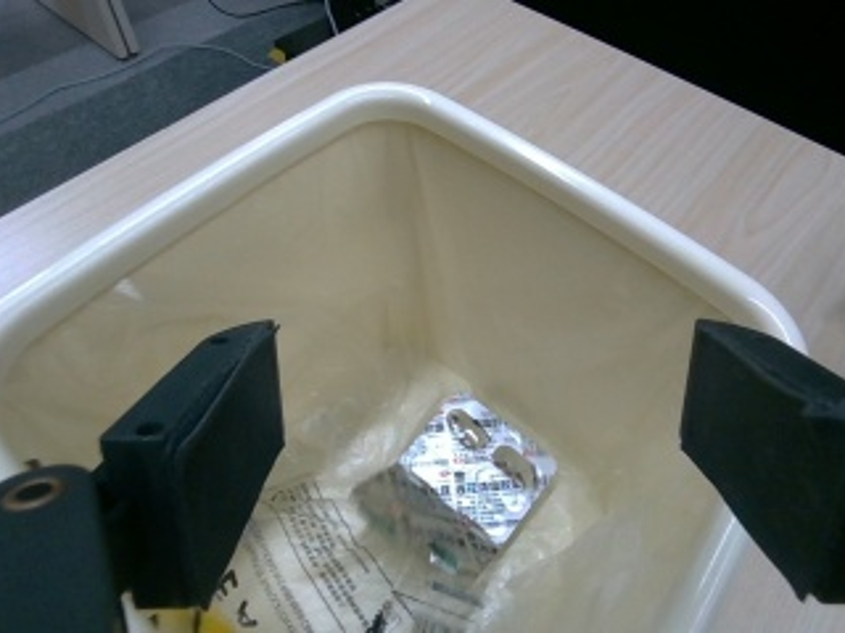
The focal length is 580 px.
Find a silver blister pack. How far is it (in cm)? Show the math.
Pixel: (450, 499)
Edges: (410, 540), (511, 425)
Span in the image = sqrt((511 - 410)^2 + (540 - 425)^2) = 153 px
True span ≈ 6.7 cm
Distance from the camera = focal length * true span / span in the image = 580 * 6.7 / 153 = 25.4 cm
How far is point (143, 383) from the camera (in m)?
0.169
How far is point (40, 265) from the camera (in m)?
0.320
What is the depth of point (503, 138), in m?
0.173
